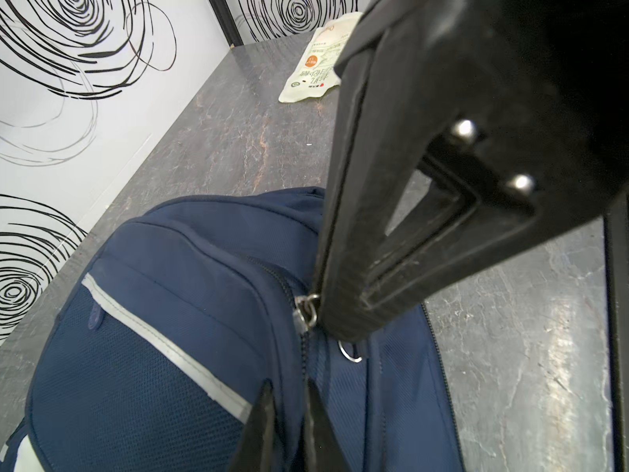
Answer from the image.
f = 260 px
the spot at x=585, y=309 range from camera: 0.227 meters
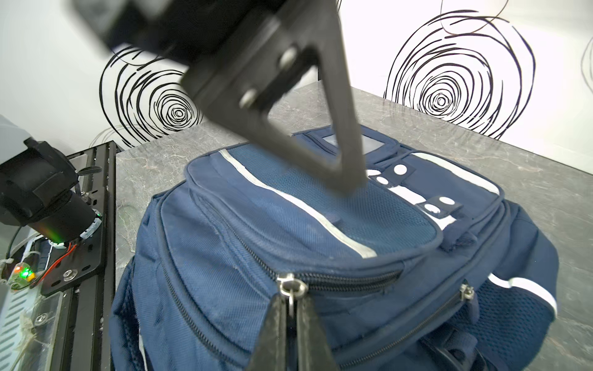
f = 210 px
the spot at x=351, y=268 range from camera: 0.095 meters
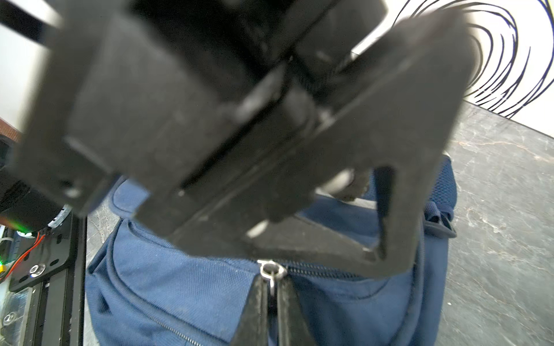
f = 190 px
the spot at x=454, y=311 range from camera: 0.202 meters
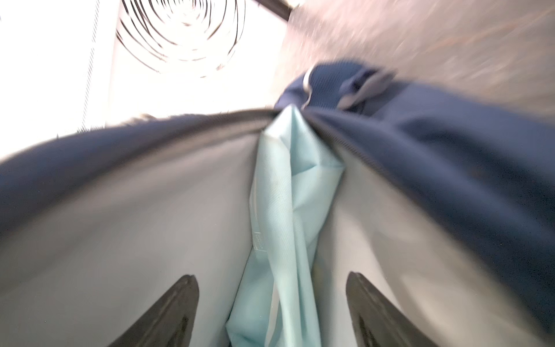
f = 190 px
the spot at x=304, y=49 range from camera: 0.403 meters
